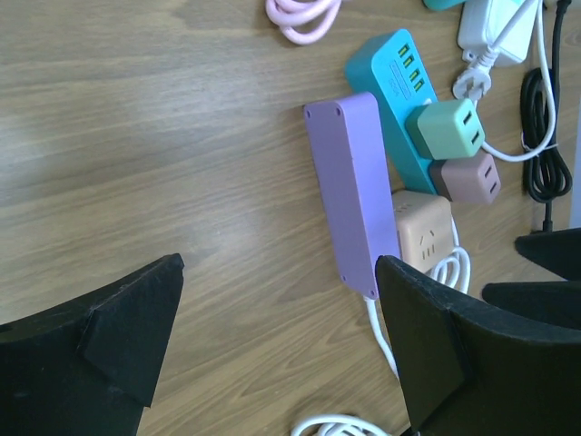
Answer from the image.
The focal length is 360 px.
Is the white adapter located at column 485, row 17 to the gripper's left or to its right?
right
Distance of the white adapter located at column 485, row 17 from the lens?
321 mm
